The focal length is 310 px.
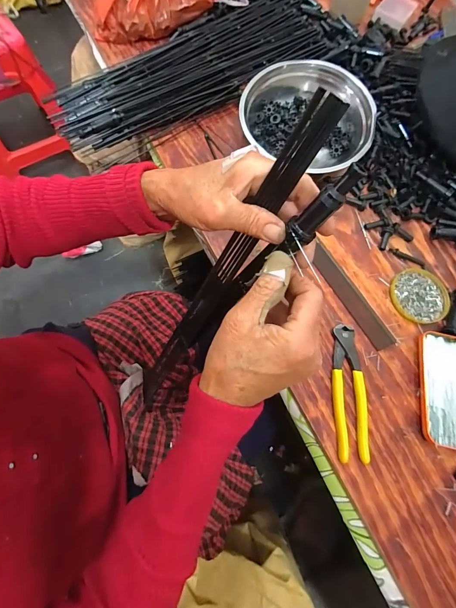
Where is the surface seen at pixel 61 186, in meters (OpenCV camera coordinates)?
(-0.161, -0.116, 0.293)

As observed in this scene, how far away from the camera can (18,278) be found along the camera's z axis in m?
1.240

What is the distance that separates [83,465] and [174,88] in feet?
1.937

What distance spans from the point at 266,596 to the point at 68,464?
1.488 feet

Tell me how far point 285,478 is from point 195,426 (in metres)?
1.015

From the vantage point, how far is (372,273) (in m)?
0.492

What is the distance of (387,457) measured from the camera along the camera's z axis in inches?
16.41

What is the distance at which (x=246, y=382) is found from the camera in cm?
23.4

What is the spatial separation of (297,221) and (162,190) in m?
0.116

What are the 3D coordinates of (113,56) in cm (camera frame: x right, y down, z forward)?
(-23.4, -50.7, 59.1)

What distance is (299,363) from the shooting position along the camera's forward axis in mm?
230

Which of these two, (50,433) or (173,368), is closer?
(50,433)

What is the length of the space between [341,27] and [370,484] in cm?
86.4

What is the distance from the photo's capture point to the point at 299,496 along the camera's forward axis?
3.569ft

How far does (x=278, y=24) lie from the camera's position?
0.590m

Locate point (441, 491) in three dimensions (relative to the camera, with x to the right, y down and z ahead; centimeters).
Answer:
(26.0, 22.4, 40.9)

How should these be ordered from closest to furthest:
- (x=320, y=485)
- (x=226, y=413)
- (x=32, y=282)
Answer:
1. (x=226, y=413)
2. (x=320, y=485)
3. (x=32, y=282)

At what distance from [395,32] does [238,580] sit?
1.182m

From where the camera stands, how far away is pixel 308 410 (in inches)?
16.57

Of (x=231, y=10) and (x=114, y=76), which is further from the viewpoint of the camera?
(x=231, y=10)

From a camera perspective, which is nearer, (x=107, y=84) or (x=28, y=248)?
(x=28, y=248)

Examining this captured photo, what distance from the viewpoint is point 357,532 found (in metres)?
0.414

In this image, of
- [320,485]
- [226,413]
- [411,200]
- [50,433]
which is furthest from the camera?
[320,485]
